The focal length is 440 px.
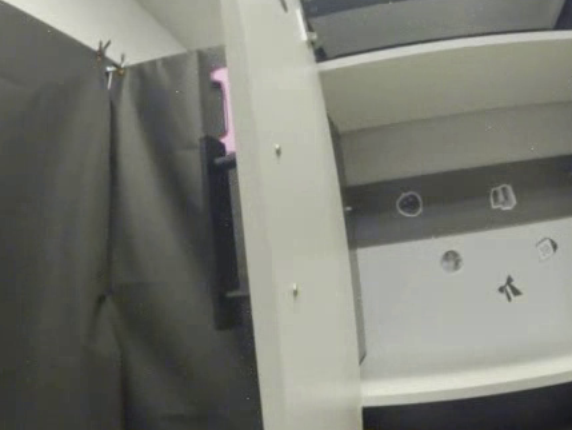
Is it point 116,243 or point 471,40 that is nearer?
point 471,40

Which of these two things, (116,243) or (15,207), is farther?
(116,243)

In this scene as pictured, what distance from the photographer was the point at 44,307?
2.972 feet

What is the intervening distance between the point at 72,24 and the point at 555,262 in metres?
1.857

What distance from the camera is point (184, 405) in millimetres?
1014

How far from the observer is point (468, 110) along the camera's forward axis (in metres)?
0.723

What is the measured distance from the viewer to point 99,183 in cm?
119.8

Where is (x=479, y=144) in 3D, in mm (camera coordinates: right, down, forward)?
(356, -146, 717)

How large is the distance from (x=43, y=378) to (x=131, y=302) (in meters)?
0.351

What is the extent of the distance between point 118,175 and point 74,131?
0.209 m

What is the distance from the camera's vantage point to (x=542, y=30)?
638 millimetres

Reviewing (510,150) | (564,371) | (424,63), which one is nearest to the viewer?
(564,371)

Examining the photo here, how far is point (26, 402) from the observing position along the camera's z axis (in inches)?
30.20

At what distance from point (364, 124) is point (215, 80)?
0.644 meters

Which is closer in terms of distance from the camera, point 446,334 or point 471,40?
point 471,40

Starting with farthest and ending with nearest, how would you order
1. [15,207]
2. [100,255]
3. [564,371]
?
1. [100,255]
2. [15,207]
3. [564,371]

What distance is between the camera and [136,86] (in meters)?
1.280

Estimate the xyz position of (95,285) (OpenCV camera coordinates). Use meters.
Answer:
(-0.522, 0.218, 1.075)

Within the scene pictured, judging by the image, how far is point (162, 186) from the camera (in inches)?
46.23

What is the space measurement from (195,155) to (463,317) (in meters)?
0.858

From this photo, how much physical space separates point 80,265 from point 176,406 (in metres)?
0.513

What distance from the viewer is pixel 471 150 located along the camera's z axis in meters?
0.720

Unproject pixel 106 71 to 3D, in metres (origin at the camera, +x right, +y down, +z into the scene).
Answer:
(-0.628, -0.595, 1.356)
